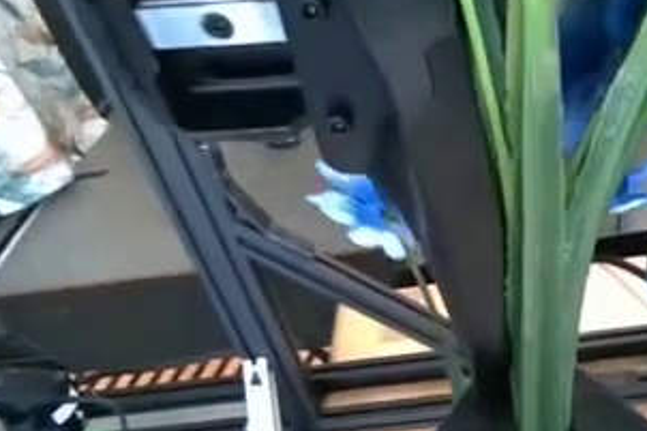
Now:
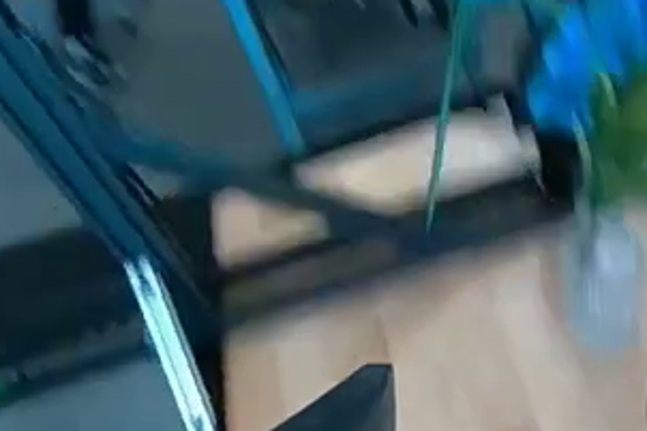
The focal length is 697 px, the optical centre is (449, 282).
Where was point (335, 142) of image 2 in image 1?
hidden
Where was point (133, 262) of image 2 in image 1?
[252, 360]
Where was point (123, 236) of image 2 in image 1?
[244, 328]
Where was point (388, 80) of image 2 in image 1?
hidden
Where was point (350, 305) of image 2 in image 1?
out of view
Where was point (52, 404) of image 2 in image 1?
out of view
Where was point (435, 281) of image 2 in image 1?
out of view
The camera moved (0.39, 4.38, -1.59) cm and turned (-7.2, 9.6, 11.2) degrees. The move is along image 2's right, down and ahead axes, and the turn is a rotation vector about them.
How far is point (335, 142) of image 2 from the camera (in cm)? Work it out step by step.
Match in image 1: hidden, so can't triangulate
Estimated depth ~ 77.8 cm
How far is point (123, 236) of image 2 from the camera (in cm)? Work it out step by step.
Match in image 1: (244, 328)
Lens distortion: small
With the camera's turn undone = (244, 328) rotated by (7.2, -9.6, -11.2) degrees = (116, 294)
Shift in y = 294 - 236 = 58 px
Pixels from centre = 294 - 282 = 12 px
Depth = (focal length * move down - pixels from centre * move ahead) / shift = (697 * 4.38 - 12 * (-1.59)) / 58 = (3052.86 - (-19.08)) / 58 = 3071.94 / 58 = 53.0 cm
